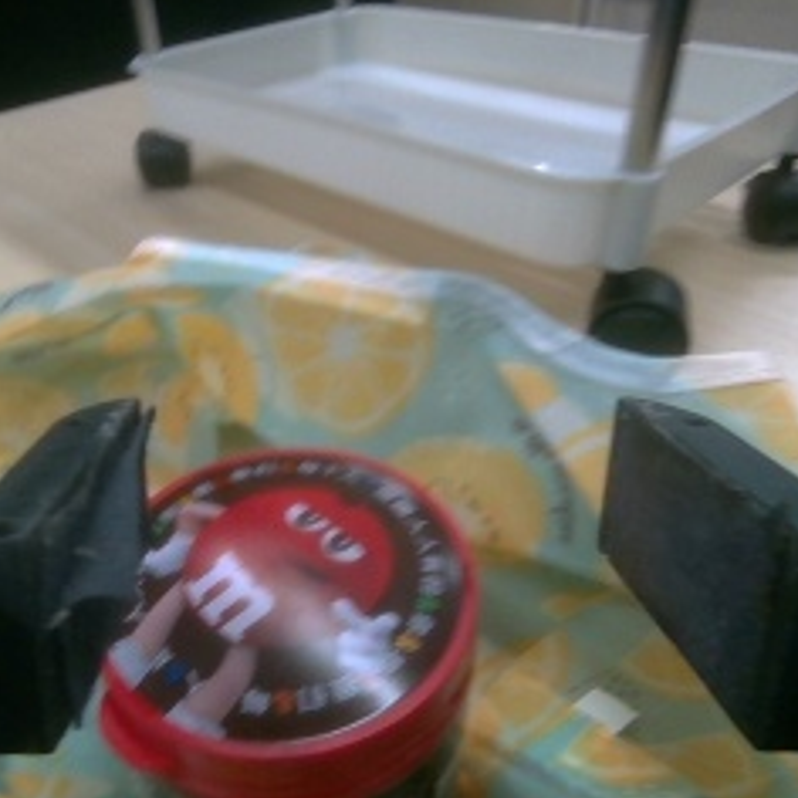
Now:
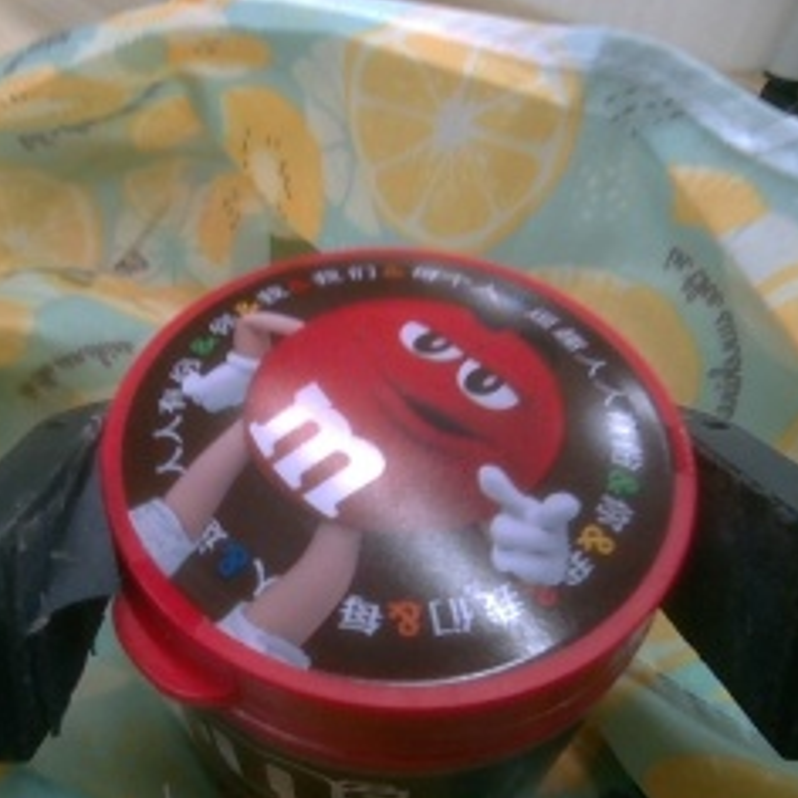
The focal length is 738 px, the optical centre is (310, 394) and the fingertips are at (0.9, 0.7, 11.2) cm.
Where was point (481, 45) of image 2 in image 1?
[355, 286]
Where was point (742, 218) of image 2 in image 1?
[544, 399]
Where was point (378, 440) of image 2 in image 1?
[269, 587]
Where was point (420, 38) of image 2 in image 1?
[310, 284]
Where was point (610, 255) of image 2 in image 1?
[471, 425]
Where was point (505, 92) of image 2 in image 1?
[375, 319]
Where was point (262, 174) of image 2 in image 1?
[208, 373]
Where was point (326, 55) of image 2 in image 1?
[245, 298]
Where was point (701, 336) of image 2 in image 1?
[543, 482]
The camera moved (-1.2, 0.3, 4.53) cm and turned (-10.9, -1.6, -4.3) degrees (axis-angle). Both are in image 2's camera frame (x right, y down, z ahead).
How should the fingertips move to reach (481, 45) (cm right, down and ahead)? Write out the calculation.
In image 1: (355, 286)
Lens distortion: small
With the camera's turn undone = (355, 286) rotated by (10.9, 1.6, 4.3) degrees = (392, 141)
Shift in y = 141 − 45 = 96 px
Pixels from centre = 141 − 394 = -253 px
Depth = (focal length × move down − pixels from centre × move ahead) / shift = (738 × 0.3 − (-253) × 4.53) / 96 = (221.4 − (-1146.09)) / 96 = 1367.49 / 96 = 14.2 cm
Right of the camera = (x − centre x) × depth / focal length = (481 − 310) × 14.2 / 738 = 3.3 cm
Down from the camera = (y − centre y) × depth / focal length = (45 − 394) × 14.2 / 738 = -6.7 cm
From the fingertips = (right, down, depth) − fingertips = (3.3, -6.7, 14.2) − (0.9, 0.7, 11.2) = (2.4, -7.4, 3.0) cm
Is that point where the fingertips would close? no
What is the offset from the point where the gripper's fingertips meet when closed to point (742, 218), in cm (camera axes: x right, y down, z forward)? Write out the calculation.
In image 1: (544, 399)
Lens distortion: small
With the camera's turn undone = (544, 399) rotated by (10.9, 1.6, 4.3) degrees = (575, 276)
Shift in x = 575 − 742 = -167 px
Pixels from centre = 575 − 310 = 265 px
Depth = (focal length × move right − pixels from centre × move ahead) / shift = (738 × (-1.2) − 265 × 4.53) / (-167) = (-885.6 − 1200.45) / (-167) = -2086.05 / (-167) = 12.5 cm
Right of the camera = (x − centre x) × depth / focal length = (742 − 310) × 12.5 / 738 = 7.3 cm
Down from the camera = (y − centre y) × depth / focal length = (218 − 394) × 12.5 / 738 = -3.0 cm
From the fingertips = (right, down, depth) − fingertips = (7.3, -3.0, 12.5) − (0.9, 0.7, 11.2) = (6.4, -3.7, 1.3) cm
Is that point where the fingertips would close? no
